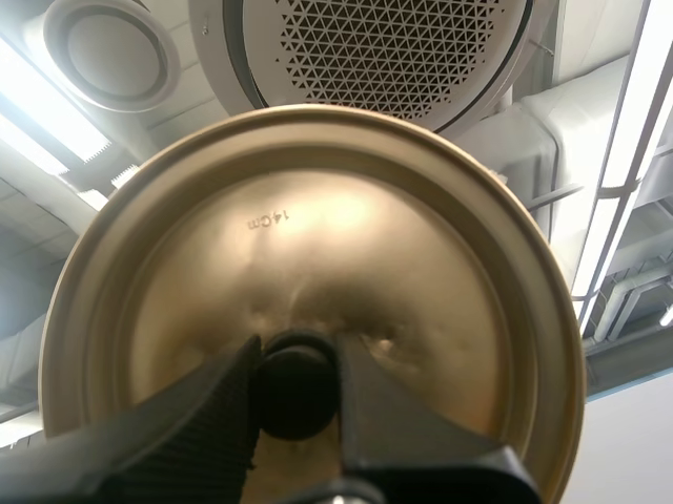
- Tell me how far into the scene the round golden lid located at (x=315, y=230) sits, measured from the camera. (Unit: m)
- In this image, the depth of the round golden lid located at (x=315, y=230) is roughly 0.14 metres.
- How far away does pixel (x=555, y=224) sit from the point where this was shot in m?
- In this image, the depth of pixel (x=555, y=224) is roughly 2.39 metres.
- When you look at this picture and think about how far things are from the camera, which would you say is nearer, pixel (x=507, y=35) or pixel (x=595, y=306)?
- Comparing how far pixel (x=507, y=35) and pixel (x=595, y=306) are from the camera, the nearer is pixel (x=507, y=35).
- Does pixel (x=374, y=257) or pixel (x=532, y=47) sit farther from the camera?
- Comparing pixel (x=374, y=257) with pixel (x=532, y=47), the object at greater depth is pixel (x=532, y=47).
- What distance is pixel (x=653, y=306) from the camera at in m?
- The depth of pixel (x=653, y=306) is 4.32 metres.
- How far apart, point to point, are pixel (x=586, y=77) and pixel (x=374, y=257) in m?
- In the real scene, pixel (x=586, y=77) and pixel (x=374, y=257) are separated by 2.37 metres, point to point.
